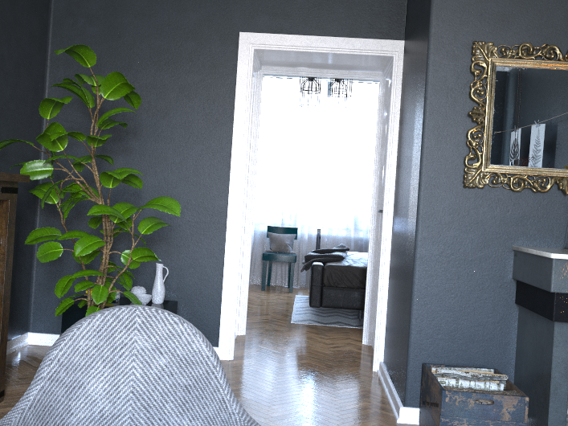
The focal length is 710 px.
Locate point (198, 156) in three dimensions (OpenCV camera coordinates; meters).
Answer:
(-0.60, -0.40, 4.98)

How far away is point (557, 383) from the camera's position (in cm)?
323

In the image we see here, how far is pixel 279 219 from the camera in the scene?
9.52 m

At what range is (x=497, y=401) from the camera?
3202mm

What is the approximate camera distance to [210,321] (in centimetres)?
499

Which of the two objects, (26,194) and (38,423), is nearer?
(38,423)

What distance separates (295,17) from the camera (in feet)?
16.2

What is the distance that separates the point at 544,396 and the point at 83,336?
2322 mm

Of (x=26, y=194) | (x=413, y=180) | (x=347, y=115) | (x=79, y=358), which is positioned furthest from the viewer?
(x=347, y=115)

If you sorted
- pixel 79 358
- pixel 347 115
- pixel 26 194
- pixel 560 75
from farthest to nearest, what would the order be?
pixel 347 115
pixel 26 194
pixel 560 75
pixel 79 358

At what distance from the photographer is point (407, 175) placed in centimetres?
427

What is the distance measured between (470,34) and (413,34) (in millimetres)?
701

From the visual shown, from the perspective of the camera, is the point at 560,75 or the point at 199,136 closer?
the point at 560,75

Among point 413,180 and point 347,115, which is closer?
point 413,180

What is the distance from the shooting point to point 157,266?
4.73 metres

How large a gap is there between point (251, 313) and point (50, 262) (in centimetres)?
251

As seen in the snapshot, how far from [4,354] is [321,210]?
661 centimetres

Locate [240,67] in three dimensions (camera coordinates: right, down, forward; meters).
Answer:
(-0.30, -1.01, 4.92)

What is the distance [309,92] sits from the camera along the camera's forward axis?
7841mm

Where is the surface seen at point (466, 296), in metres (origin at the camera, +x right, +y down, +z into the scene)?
(0.96, 0.44, 3.79)

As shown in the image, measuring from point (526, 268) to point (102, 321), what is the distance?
7.79 feet

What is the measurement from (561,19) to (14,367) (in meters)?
3.71

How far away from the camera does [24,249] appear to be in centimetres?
485
